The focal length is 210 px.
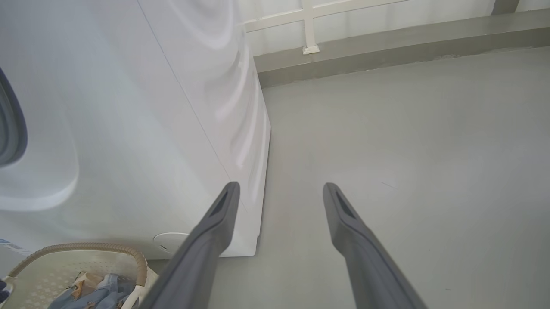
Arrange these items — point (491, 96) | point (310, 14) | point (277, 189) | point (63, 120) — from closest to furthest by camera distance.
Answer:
point (63, 120), point (277, 189), point (491, 96), point (310, 14)

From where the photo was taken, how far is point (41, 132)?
22.7 centimetres

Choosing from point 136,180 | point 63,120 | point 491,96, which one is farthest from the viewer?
point 491,96

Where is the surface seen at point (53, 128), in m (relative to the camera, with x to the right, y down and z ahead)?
(-0.239, -0.029, 0.221)

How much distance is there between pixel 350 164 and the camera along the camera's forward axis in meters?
0.554

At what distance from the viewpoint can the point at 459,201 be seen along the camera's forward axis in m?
0.419

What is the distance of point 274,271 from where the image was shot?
38.9 cm

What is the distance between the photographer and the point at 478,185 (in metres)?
0.436

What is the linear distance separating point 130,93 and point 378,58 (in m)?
0.975

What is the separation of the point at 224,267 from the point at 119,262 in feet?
0.610

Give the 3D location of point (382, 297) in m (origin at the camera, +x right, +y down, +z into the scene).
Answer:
(0.030, 0.040, 0.055)

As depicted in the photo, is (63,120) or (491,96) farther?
(491,96)

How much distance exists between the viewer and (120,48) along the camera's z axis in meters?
0.153

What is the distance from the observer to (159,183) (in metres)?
0.245

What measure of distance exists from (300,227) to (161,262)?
297 mm

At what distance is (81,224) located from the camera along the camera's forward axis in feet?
1.064

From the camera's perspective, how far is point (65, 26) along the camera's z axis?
140 mm

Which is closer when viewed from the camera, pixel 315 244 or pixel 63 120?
pixel 63 120

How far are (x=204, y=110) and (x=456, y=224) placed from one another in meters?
0.488

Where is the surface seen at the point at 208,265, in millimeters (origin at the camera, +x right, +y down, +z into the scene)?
(-22, 36, 65)

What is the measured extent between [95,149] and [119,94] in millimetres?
82

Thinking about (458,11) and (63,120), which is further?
(458,11)

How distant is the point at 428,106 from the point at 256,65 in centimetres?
74.2
